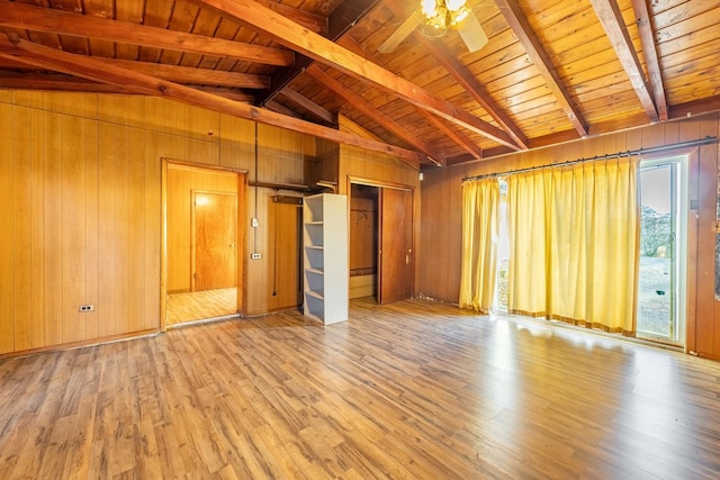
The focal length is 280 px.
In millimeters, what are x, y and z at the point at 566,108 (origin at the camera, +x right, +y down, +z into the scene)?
(2375, -1514, 3266)

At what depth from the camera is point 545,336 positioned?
3.72 m

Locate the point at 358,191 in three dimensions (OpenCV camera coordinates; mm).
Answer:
(-37, -1072, 6289)

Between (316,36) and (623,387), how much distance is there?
402cm

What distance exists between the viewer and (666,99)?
3.11 meters

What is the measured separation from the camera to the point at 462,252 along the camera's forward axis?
514 centimetres

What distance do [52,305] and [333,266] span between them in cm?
326

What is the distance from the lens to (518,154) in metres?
4.53

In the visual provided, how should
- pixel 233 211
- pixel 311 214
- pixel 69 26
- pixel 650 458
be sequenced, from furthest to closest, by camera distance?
pixel 233 211 → pixel 311 214 → pixel 69 26 → pixel 650 458

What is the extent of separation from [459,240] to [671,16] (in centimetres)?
358

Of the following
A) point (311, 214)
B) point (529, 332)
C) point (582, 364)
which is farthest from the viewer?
point (311, 214)

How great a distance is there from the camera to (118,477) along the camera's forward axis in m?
1.56

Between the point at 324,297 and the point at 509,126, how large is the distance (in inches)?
139

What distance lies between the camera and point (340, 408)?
7.23 ft

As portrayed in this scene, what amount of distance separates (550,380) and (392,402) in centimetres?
155

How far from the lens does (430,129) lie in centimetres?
464

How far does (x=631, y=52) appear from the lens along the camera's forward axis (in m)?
2.42

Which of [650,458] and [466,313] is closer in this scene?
[650,458]

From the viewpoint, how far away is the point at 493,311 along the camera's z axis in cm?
476

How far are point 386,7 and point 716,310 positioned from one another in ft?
15.2

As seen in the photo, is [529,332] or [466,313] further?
[466,313]

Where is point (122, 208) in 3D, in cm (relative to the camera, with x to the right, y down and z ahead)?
(-297, -39, 355)

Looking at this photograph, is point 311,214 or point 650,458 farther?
point 311,214
